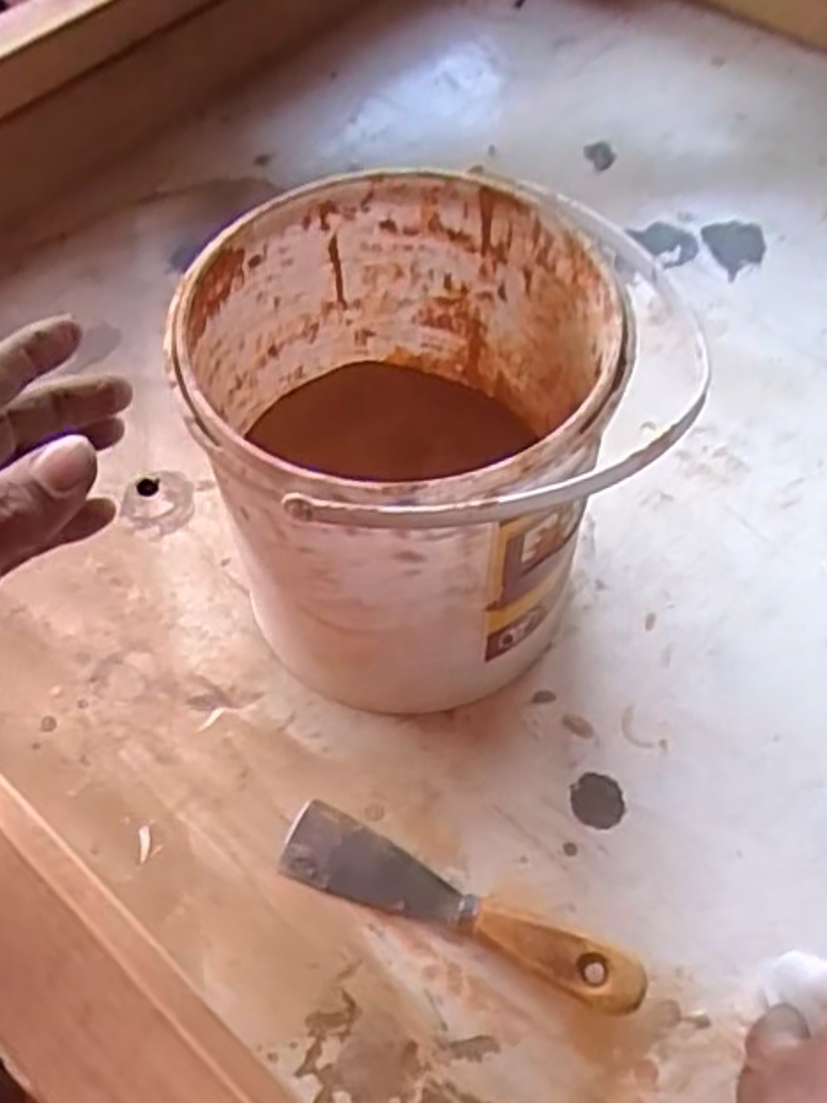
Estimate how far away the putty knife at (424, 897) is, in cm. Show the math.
Edge pixels: (290, 832), (639, 1005)
True size across the view ≈ 17.4 cm
Size in pixels = √((639 - 290)² + (1005 - 832)²) = 390 px
Focal length ≈ 990 px
Distance = focal length × true size / size in pixels = 990 × 17.4 / 390 = 44.2 cm
